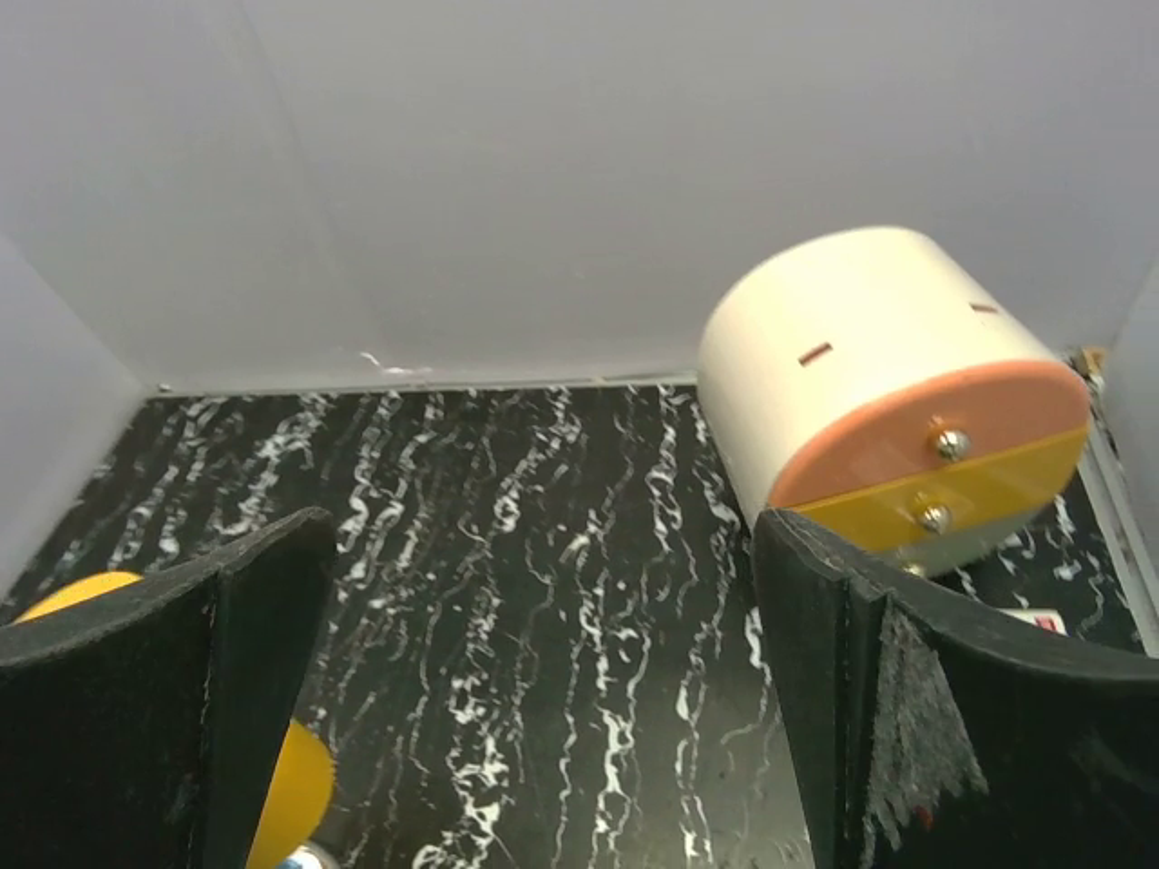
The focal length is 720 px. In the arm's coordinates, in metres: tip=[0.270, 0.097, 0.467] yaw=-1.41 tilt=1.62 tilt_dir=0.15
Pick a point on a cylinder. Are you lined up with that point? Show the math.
Cylinder: at (870, 381)
Spot straight below the gripper: below the image
Error right in the image ≈ 0.147 m
Error up in the image ≈ 0.223 m
Image right, in the arm's axes = (cos(yaw), sin(yaw)) = (cos(-1.41), sin(-1.41)) = (0.160, -0.987)
Image up, in the arm's axes = (-sin(yaw), cos(yaw)) = (0.987, 0.160)
Move = error right * image right + error up * image up = 0.147 * (0.160, -0.987) + 0.223 * (0.987, 0.160) = (0.244, -0.109) m
Target = tip + move = (0.270, 0.097) + (0.244, -0.109) = (0.514, -0.012) m
Length of the move = sqrt(0.244^2 + (-0.109)^2) = 0.267 m
Lined up (within 0.02 m)? 0.267 >= 0.02, so no
